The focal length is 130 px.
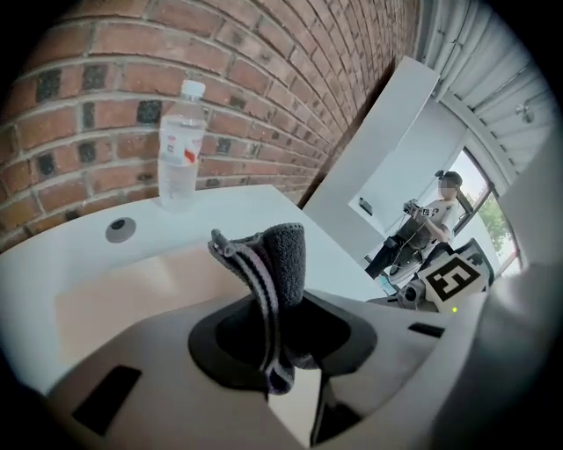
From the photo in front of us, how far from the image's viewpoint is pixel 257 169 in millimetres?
449

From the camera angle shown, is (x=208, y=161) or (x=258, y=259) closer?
(x=258, y=259)

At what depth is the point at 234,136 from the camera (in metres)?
0.29

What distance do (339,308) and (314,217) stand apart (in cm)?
99.2

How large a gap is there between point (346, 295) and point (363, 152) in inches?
33.20

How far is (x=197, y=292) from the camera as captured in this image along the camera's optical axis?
0.16m

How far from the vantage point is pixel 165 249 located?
0.17m

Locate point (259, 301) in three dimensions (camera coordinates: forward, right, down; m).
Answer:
(0.079, -0.013, 0.049)

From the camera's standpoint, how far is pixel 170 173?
0.17 metres

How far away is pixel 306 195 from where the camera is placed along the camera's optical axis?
1.10 m

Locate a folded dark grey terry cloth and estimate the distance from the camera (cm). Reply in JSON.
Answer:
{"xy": [272, 264], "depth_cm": 8.5}

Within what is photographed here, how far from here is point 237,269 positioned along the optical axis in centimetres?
8.3

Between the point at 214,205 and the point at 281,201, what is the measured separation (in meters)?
0.23

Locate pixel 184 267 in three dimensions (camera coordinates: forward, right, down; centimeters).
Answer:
(17.4, -14.8, 6.6)

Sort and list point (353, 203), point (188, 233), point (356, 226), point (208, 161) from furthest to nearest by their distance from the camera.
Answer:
point (353, 203) → point (356, 226) → point (208, 161) → point (188, 233)

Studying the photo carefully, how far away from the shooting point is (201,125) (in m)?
0.16

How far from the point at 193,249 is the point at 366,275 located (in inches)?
18.81

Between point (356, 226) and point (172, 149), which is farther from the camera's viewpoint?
point (356, 226)
